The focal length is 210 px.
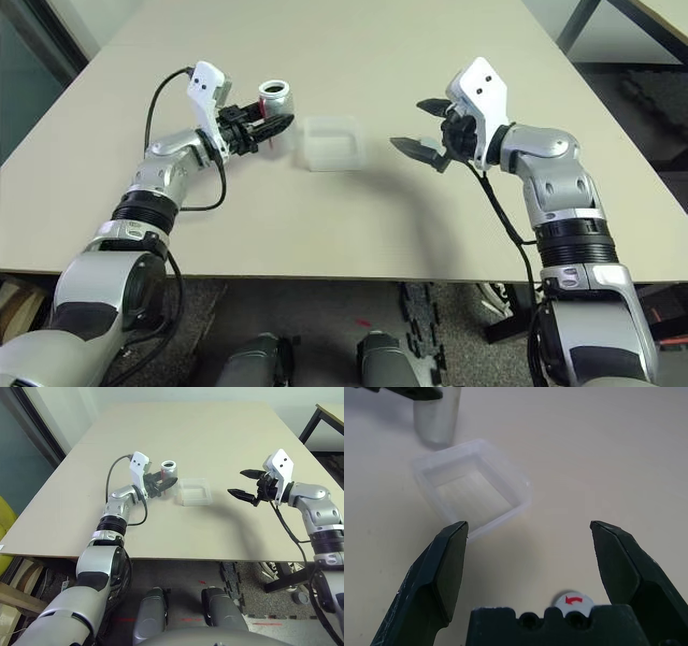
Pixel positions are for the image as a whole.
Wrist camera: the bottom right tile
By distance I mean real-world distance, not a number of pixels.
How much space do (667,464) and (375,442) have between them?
511mm

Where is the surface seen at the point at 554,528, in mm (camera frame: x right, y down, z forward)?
(51, 16, 264)

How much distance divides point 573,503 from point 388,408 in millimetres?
340

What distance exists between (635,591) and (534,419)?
40.6 centimetres

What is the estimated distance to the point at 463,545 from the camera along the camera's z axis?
0.115 metres

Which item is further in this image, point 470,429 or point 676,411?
point 676,411

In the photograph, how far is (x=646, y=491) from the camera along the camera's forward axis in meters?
0.345

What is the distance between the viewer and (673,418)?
56.9 cm

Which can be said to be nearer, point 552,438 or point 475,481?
point 475,481

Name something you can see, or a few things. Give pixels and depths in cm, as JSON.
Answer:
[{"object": "cap", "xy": [574, 602], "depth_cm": 20.3}]

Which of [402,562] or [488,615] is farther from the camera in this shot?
[402,562]

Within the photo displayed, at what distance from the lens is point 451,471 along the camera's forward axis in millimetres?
279

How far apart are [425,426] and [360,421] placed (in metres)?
0.128

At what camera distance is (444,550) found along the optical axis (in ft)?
0.295

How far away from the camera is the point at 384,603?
0.178 m

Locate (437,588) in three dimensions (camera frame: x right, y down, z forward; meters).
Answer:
(-0.028, 0.026, 0.077)

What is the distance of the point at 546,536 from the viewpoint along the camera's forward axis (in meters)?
0.254

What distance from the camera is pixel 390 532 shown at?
0.219m
